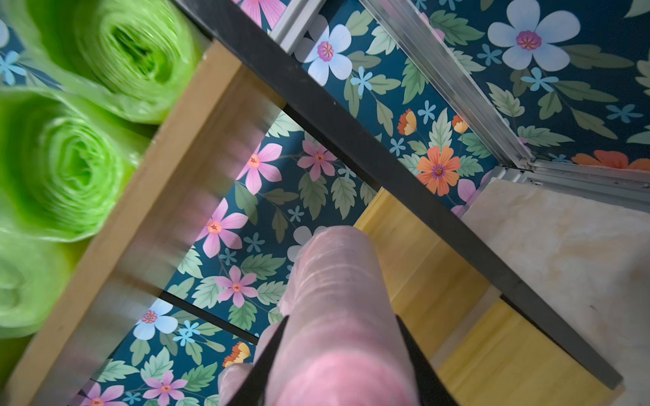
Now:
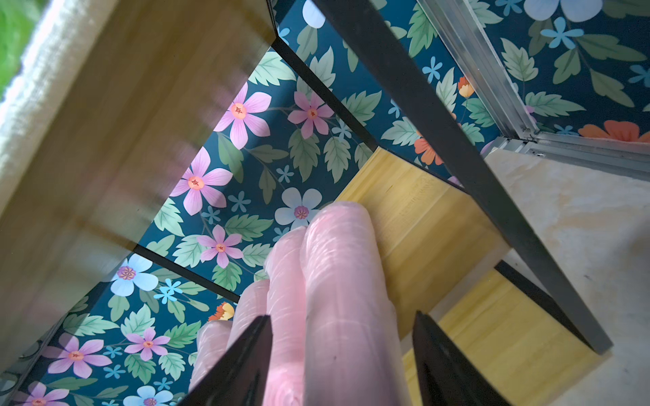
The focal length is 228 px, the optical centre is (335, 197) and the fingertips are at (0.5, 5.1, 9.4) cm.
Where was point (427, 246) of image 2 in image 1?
[429, 289]
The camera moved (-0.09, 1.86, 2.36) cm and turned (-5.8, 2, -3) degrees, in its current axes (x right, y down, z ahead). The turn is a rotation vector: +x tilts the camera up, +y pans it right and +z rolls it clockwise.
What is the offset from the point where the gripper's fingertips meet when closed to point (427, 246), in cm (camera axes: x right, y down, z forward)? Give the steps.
Same point in image 1: (429, 289)
Lens distortion: small, but non-square pixels can throw off triangulation
Depth by eye ≈ 14.7 cm
Right of the camera ≈ 6.0 cm
Down from the camera ≈ 2.9 cm
Offset = (right, down, depth) - fingertips = (6.0, 2.9, 14.7) - (0.5, 5.1, 9.4) = (5.5, -2.2, 5.3) cm
Between the fingers? no
